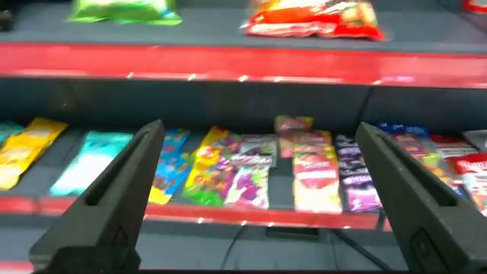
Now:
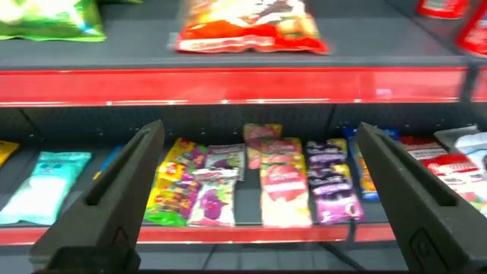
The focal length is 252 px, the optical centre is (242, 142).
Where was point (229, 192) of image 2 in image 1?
[263, 177]
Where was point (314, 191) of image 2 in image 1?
[344, 181]
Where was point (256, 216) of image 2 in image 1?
[289, 200]
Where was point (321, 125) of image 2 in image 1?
[352, 119]
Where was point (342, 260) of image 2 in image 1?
[362, 255]
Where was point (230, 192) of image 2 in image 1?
[265, 177]
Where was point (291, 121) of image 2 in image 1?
[323, 113]
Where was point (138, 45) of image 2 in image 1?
[211, 28]
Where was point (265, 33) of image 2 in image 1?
[330, 21]
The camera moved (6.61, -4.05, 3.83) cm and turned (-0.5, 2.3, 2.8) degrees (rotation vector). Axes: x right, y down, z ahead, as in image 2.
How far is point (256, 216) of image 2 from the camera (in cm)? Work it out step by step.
In image 1: (289, 200)
Lens distortion: small
With the camera's turn undone = (289, 200) rotated by (0.5, -2.3, -2.8) degrees = (281, 195)
Parallax in x = 281 - 256 = 25 px
Pixels from centre = 281 - 242 = 39 px
Depth = (focal length * move right - pixels from centre * move ahead) / parallax = (252 * 6.61 - 39 * 3.83) / 25 = (1665.72 - 149.37) / 25 = 1516.35 / 25 = 60.7 cm
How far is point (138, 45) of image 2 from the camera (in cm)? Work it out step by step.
In image 1: (211, 28)
Lens distortion: small
With the camera's turn undone = (211, 28) rotated by (0.5, -2.3, -2.8) degrees = (195, 27)
Parallax in x = 195 - 138 = 57 px
Pixels from centre = 195 - 242 = -47 px
Depth = (focal length * move right - pixels from centre * move ahead) / parallax = (252 * 6.61 - (-47) * 3.83) / 57 = (1665.72 - (-180.01)) / 57 = 1845.73 / 57 = 32.4 cm
